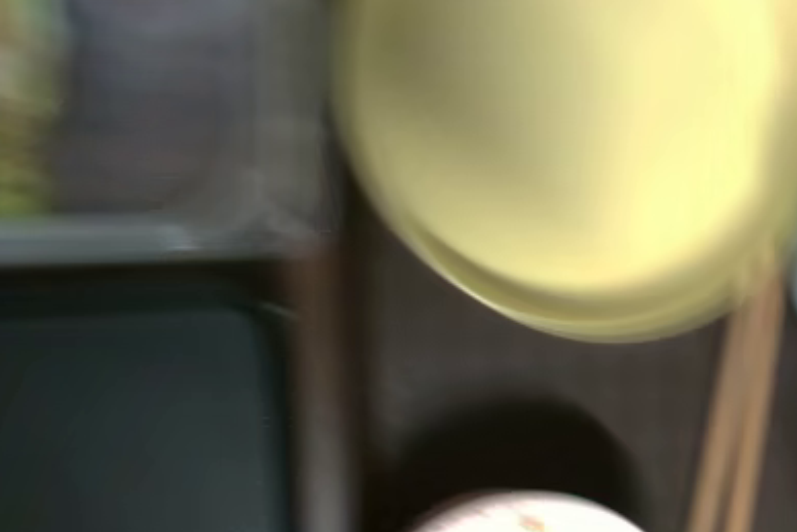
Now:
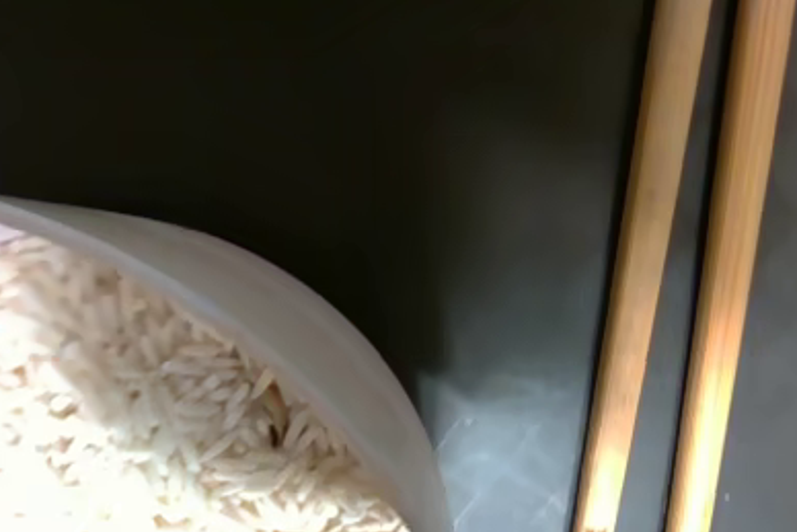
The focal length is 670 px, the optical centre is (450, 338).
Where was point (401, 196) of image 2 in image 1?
[608, 475]
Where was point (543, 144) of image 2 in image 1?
[662, 460]
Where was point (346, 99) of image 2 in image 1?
[595, 437]
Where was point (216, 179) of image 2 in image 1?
[541, 462]
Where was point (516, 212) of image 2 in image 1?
[650, 485]
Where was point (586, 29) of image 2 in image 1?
[680, 421]
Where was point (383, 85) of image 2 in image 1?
[608, 434]
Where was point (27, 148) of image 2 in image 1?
[473, 444]
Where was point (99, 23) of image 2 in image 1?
[514, 403]
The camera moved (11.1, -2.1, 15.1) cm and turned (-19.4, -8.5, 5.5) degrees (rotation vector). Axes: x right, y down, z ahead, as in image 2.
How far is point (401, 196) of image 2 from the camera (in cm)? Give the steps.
Match in image 1: (608, 475)
Lens distortion: small
Corrected for the turn = (608, 475) rotated by (19.4, 8.5, -5.5) degrees = (719, 225)
Shift in x = 719 − 401 = 318 px
Pixels from centre = 719 − 450 = 269 px
Depth = (focal length × move right − pixels from centre × move ahead) / shift = (670 × 11.1 − 269 × 15.1) / 318 = (7437 − 4061.9) / 318 = 3375.1 / 318 = 10.6 cm
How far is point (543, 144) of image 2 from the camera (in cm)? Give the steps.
Match in image 1: (662, 460)
Lens distortion: small
Corrected for the turn = (662, 460) rotated by (19.4, 8.5, -5.5) degrees = (779, 204)
Shift in x = 779 − 543 = 236 px
Pixels from centre = 779 − 450 = 329 px
Depth = (focal length × move right − pixels from centre × move ahead) / shift = (670 × 11.1 − 329 × 15.1) / 236 = (7437 − 4967.9) / 236 = 2469.1 / 236 = 10.5 cm
